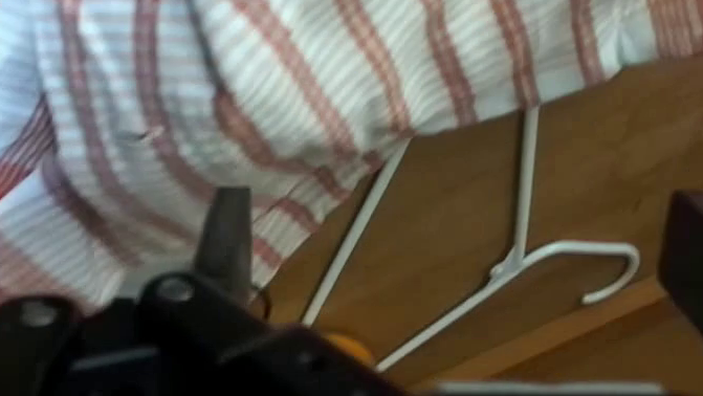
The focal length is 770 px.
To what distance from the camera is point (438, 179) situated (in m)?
0.43

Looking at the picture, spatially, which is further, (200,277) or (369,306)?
(369,306)

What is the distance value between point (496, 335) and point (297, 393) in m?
0.50

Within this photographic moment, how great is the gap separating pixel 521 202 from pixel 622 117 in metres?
0.07

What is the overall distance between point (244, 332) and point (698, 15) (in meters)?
0.26

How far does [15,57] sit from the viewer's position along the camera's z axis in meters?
0.27

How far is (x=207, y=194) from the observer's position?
270mm

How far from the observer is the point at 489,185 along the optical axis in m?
0.45

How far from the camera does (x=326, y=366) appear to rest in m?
0.09

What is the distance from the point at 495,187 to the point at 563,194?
52 millimetres

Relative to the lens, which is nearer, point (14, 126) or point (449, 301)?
point (14, 126)

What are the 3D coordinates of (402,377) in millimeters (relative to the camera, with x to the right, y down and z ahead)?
(36, 128, 569)

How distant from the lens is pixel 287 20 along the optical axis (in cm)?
22.1

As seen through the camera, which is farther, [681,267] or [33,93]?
[33,93]

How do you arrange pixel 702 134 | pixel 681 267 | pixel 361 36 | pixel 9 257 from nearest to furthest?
pixel 681 267 → pixel 361 36 → pixel 9 257 → pixel 702 134

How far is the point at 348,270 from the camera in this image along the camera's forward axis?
0.46m

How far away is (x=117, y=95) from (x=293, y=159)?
6.2 centimetres

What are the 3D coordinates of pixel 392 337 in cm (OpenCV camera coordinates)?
(2.7, 9.3, 52.8)

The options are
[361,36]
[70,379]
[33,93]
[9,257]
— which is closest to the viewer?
[70,379]

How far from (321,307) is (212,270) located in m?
0.36

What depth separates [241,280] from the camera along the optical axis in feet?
0.46

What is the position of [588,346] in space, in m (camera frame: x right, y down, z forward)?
(0.172, 0.107, 0.582)

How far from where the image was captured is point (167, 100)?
0.23m
